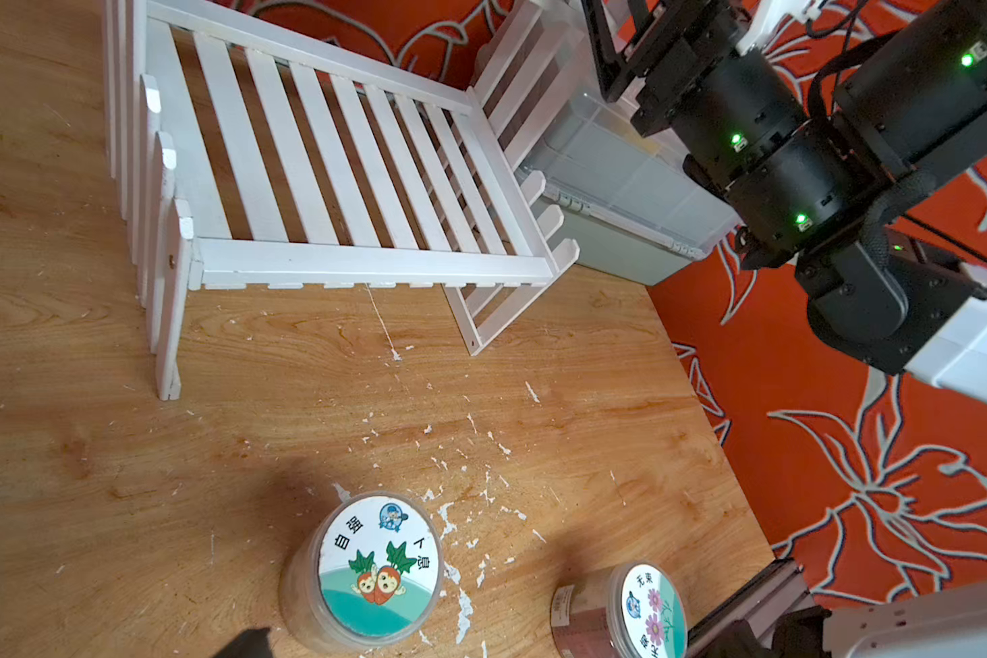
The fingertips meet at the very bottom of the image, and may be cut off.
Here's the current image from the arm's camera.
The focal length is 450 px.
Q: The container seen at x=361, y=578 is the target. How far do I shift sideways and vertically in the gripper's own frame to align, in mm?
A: Left 72 millimetres / down 119 millimetres
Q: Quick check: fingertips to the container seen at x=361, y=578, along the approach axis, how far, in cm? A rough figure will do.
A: 13 centimetres
